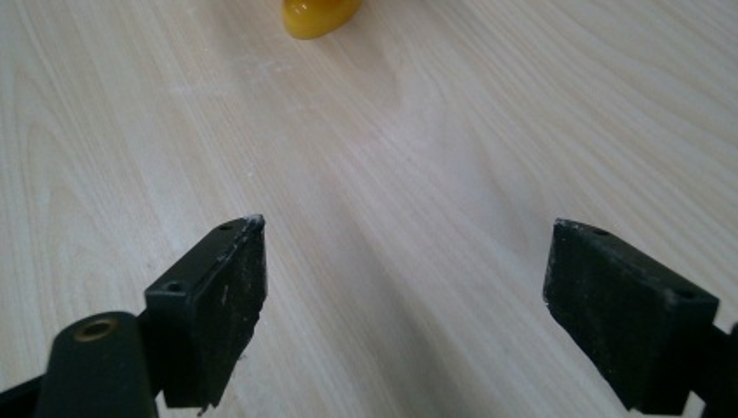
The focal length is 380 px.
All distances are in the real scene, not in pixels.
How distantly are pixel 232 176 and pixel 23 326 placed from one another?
10.6 cm

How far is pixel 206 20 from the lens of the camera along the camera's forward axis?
222 mm

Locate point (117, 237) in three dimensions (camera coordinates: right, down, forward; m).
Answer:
(-0.116, 0.013, 0.173)

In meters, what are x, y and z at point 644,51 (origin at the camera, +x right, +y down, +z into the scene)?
(0.153, -0.087, 0.207)

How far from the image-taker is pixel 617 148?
187mm

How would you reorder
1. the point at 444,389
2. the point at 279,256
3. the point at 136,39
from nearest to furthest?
the point at 444,389 < the point at 279,256 < the point at 136,39

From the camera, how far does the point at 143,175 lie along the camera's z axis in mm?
185

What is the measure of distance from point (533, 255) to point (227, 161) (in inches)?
5.96

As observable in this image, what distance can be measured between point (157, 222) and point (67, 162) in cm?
6.1

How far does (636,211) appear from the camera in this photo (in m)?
0.175

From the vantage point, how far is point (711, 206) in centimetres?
17.6

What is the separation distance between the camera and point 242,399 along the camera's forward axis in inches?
5.83

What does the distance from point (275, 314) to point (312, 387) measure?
0.033 meters

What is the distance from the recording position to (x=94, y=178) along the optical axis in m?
0.185

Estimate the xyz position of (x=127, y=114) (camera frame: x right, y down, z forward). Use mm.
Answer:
(-127, -50, 199)

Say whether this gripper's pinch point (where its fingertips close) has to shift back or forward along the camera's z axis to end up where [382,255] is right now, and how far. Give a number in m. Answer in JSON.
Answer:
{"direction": "forward", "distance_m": 0.056}

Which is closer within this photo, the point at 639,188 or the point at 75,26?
the point at 639,188

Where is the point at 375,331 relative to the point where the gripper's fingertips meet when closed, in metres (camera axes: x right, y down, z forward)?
(-0.006, 0.045, 0.045)

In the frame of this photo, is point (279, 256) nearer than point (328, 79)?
Yes

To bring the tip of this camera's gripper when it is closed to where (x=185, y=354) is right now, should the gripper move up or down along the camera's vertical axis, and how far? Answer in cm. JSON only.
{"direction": "down", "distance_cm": 1.8}

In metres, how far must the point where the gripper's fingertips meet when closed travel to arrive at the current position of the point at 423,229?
0.063

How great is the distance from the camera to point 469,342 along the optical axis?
0.509 feet

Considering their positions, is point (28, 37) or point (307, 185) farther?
point (28, 37)

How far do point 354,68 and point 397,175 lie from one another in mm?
68

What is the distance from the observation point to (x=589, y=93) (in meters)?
0.198

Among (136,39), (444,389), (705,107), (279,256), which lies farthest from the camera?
(136,39)

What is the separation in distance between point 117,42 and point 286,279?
0.576 feet
